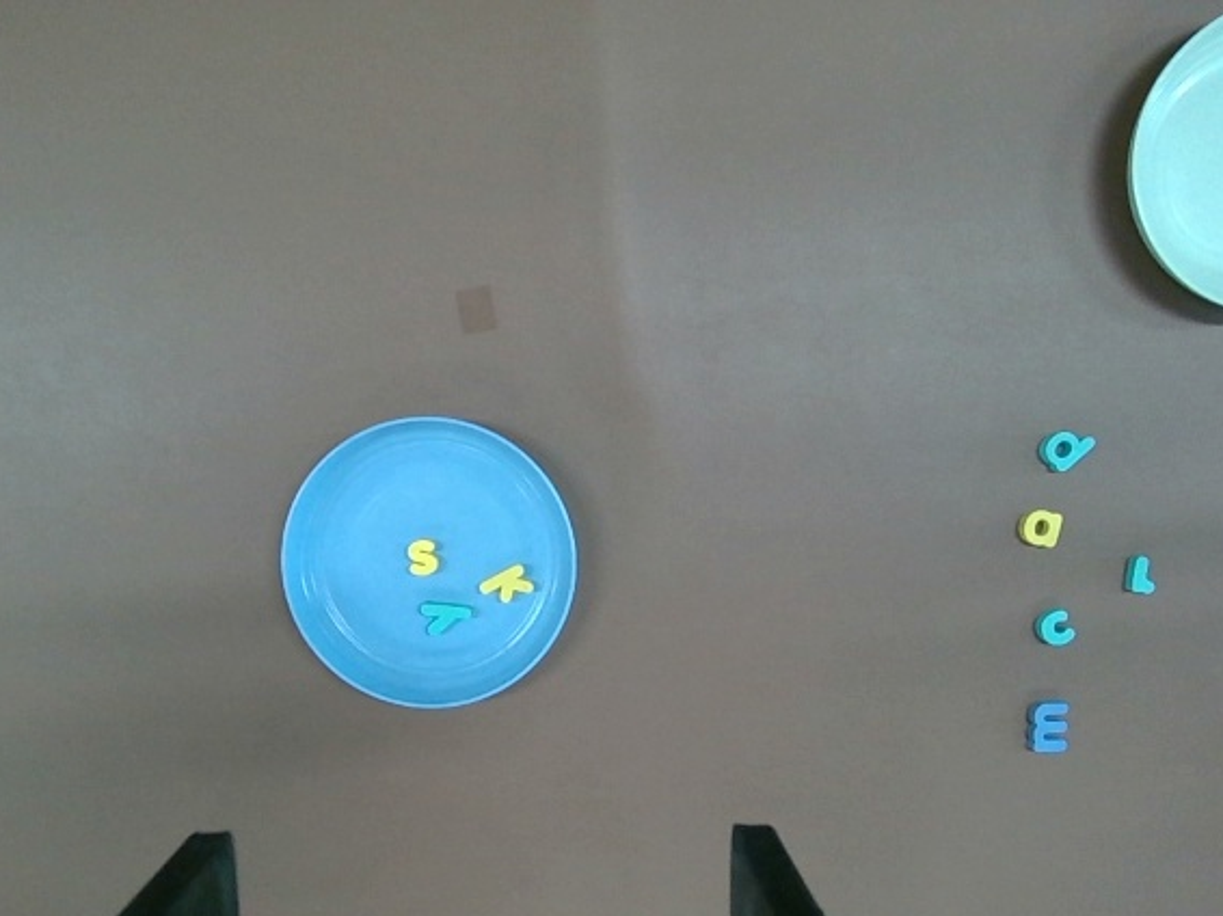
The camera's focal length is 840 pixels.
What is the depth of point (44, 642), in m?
0.593
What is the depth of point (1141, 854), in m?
0.609
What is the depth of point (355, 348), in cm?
56.8
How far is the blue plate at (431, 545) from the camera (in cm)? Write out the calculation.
True span ≈ 19.7 cm
Opposite edges: (281, 562), (575, 562)
Span in the image = 575 - 281 = 294 px
Depth = focal length · true span / span in the image = 840 · 19.7 / 294 = 56.3 cm
